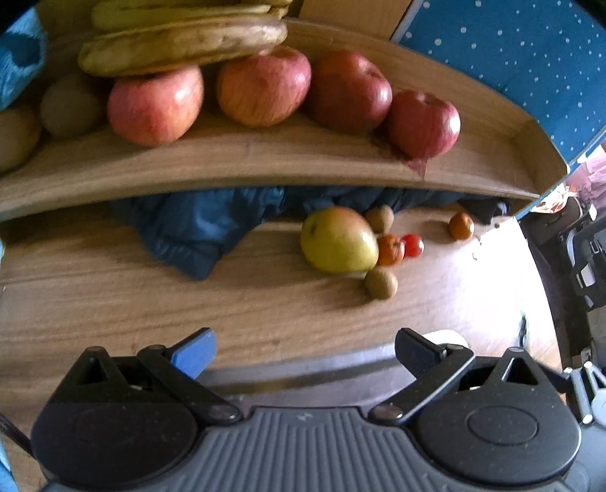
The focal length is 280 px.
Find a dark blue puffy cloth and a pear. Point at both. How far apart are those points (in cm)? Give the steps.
Dark blue puffy cloth: at (188, 229), depth: about 18.6 cm
Pear: at (337, 238), depth: about 20.1 cm
Difference in the image plane: about 10.6 cm
Depth difference = 20.1 - 18.6 = 1.5 cm
Straight-line distance = sqrt(difference in the image plane^2 + depth difference^2) = sqrt(10.6^2 + 1.5^2) = 10.7 cm
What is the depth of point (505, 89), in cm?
25.5
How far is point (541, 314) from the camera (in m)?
0.309
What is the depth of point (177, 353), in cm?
9.5
